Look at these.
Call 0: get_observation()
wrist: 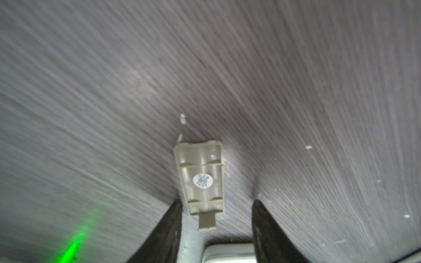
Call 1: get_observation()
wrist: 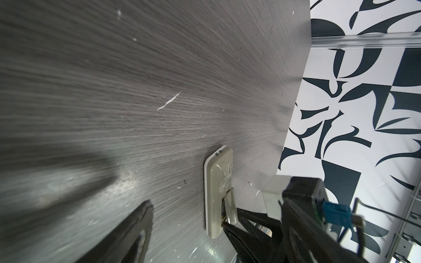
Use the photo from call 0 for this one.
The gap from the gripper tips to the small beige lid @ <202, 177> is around 1 in.
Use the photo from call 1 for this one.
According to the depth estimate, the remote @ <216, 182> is 7 in from the camera.
